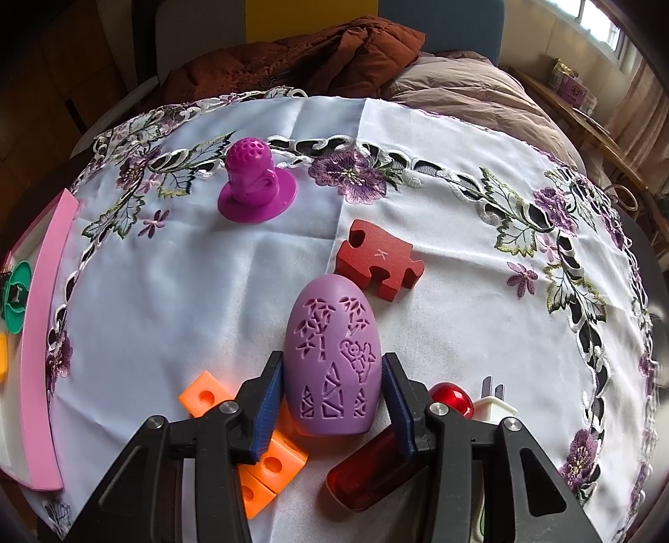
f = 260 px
Q1. If a robot asked for the item further left, in the camera's view, chose wrongly, which did it take, the lilac egg located at <332, 355> or the white plug located at <493, 407>?
[A] the lilac egg
[B] the white plug
A1. [B] the white plug

Q2. If a tool must reach the lilac egg located at <332, 355> from the side not facing the white plug located at <493, 407>, is that right or left, from the camera's view?
[A] right
[B] left
A2. [B] left

